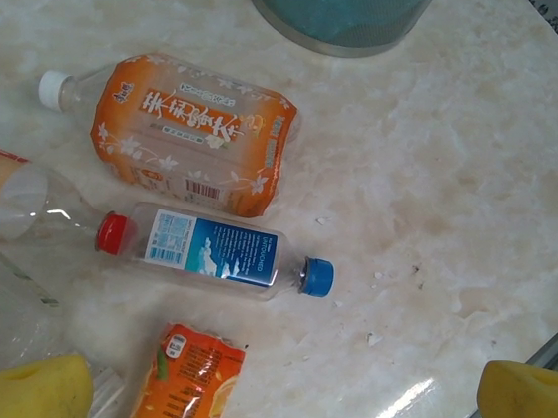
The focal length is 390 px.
1. Trimming the picture strip by strip from its top, does the orange-labelled bottle at pixel (194, 133) survive longer than the blue-labelled bottle at pixel (214, 252)?
no
2. Reading the image line by line, starting at the top like a page of text, which of the orange-labelled bottle at pixel (194, 133) or the blue-labelled bottle at pixel (214, 252) comes earlier?
the orange-labelled bottle
